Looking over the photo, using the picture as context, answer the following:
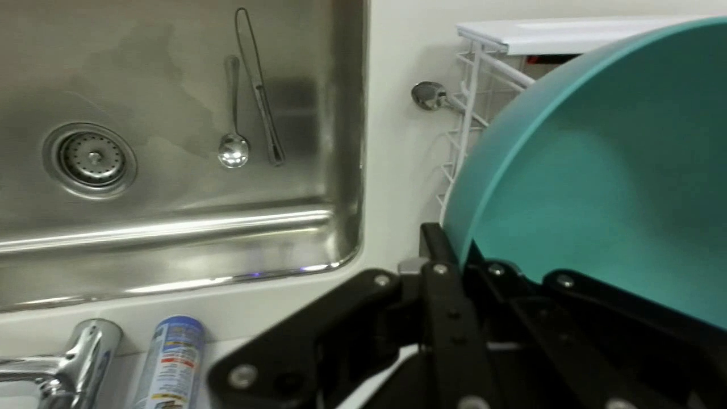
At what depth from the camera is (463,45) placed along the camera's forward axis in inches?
18.07

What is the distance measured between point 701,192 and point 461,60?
30.9 cm

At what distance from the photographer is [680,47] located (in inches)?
6.19

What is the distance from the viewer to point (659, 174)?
0.680 ft

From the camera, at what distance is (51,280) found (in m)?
0.59

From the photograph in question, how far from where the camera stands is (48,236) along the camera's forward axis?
0.64 metres

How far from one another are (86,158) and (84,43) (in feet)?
0.53

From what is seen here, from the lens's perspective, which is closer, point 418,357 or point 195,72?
point 418,357

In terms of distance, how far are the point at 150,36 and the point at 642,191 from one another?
554 millimetres

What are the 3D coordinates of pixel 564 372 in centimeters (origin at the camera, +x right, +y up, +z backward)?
(3.7, -3.1, -7.8)

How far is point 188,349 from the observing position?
1.793 feet

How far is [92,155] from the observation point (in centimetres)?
58.9

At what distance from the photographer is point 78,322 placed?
561 mm

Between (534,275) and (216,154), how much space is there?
0.52 meters

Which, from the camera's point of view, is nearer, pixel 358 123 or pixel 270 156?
pixel 358 123

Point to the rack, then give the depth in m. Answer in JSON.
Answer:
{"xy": [568, 36], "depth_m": 0.354}

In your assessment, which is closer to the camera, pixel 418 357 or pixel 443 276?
pixel 418 357

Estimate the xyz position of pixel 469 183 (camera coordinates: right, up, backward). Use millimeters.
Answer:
(37, 8, -152)
